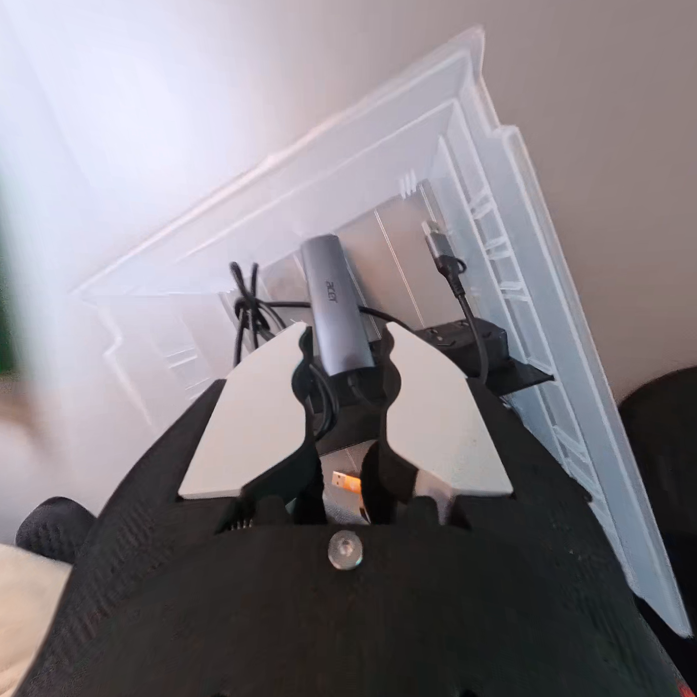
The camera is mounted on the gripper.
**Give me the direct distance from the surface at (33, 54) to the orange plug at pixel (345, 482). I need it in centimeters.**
43.4 cm

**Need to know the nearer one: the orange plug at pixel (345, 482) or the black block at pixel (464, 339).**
the black block

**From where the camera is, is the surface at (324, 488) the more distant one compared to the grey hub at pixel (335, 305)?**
yes

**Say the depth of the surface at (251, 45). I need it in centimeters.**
20.3 cm

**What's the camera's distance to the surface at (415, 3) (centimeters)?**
18.2 cm

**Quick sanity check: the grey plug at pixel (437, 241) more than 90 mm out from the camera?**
yes

